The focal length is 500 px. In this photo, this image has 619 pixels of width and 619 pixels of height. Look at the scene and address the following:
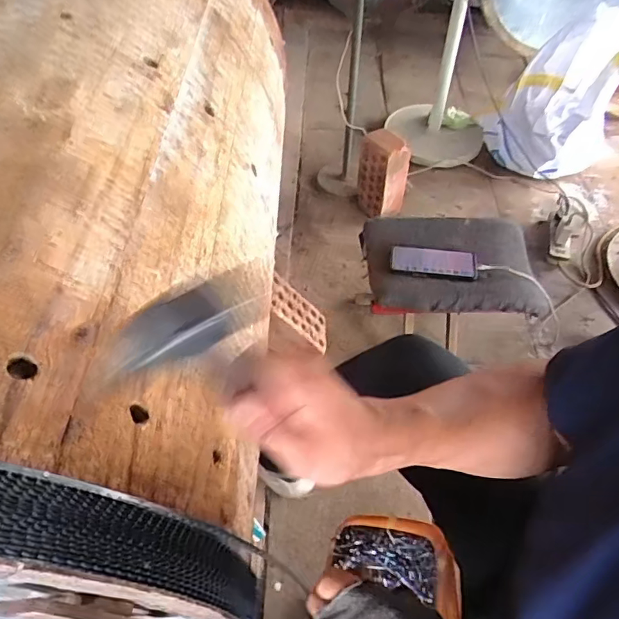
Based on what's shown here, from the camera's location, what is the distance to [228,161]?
62.7 centimetres

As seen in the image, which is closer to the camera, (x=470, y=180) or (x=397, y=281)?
(x=397, y=281)

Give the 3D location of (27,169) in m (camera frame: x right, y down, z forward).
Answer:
(-0.224, -0.111, 0.410)

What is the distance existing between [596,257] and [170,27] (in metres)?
1.179

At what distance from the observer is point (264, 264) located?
2.200 ft

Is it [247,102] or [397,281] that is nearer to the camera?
[247,102]

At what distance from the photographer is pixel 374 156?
50.80 inches

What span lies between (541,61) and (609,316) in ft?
2.571

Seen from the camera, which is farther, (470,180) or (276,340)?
(470,180)

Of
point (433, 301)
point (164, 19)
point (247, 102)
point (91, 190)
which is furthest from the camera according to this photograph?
point (433, 301)

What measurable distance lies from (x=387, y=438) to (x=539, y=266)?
1175 mm

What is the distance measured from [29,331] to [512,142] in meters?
1.370

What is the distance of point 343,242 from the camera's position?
4.899 ft

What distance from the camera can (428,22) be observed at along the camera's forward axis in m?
2.139

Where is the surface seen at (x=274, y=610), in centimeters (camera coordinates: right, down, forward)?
(-5.7, 49.6, 81.3)

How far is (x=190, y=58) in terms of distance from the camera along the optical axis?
0.645m

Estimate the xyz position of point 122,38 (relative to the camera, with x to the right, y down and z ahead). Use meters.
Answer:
(-0.211, -0.305, 0.582)

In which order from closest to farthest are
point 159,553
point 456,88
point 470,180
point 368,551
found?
point 159,553, point 368,551, point 470,180, point 456,88

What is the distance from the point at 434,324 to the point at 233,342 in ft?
2.433

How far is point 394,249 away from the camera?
3.155 ft

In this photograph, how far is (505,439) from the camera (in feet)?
1.333

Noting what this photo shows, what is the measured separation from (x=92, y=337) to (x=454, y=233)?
79.3 centimetres

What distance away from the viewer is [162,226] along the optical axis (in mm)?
476
